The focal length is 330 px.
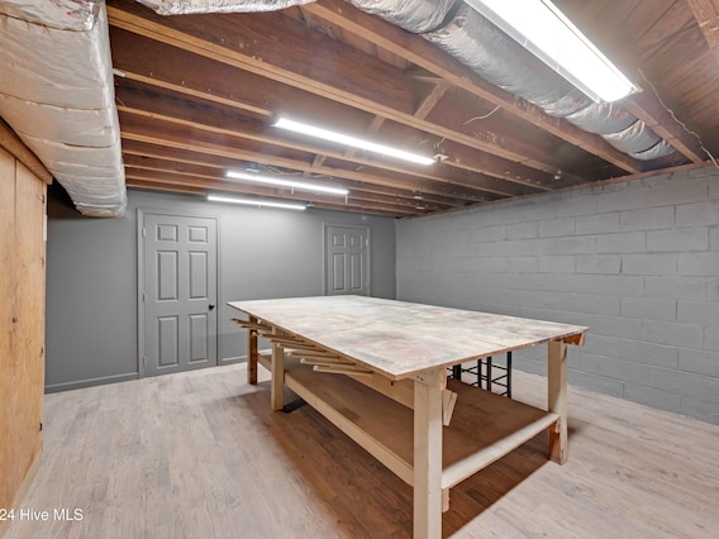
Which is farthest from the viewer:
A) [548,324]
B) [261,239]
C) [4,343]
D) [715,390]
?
[261,239]

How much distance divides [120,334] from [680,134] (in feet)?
18.0

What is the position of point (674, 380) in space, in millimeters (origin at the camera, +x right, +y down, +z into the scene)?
(2839, 999, 2872)

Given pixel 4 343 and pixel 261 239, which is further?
pixel 261 239

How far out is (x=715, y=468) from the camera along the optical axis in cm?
207

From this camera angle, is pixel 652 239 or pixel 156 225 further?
pixel 156 225

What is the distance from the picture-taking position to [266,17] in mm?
1432

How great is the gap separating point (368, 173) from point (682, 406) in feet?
11.7

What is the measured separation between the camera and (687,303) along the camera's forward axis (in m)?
2.80

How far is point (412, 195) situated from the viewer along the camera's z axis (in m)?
4.33

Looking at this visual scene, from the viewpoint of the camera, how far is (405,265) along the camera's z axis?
19.8ft

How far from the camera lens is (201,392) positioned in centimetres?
360

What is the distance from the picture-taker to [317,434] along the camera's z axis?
2640 millimetres

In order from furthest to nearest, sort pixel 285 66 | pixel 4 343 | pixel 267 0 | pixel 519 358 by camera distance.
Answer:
1. pixel 519 358
2. pixel 4 343
3. pixel 285 66
4. pixel 267 0

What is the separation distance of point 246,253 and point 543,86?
4.11 metres

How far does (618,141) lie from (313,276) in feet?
13.6

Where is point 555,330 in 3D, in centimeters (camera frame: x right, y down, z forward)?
(123, 38, 203)

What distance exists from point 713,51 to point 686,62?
0.35 meters

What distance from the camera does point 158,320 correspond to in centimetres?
418

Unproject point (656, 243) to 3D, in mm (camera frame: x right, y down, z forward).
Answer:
(2769, -241, 2976)

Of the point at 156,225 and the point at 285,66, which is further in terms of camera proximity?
the point at 156,225

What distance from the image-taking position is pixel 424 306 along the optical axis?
3.31 meters

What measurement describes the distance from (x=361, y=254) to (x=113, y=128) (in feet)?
14.5
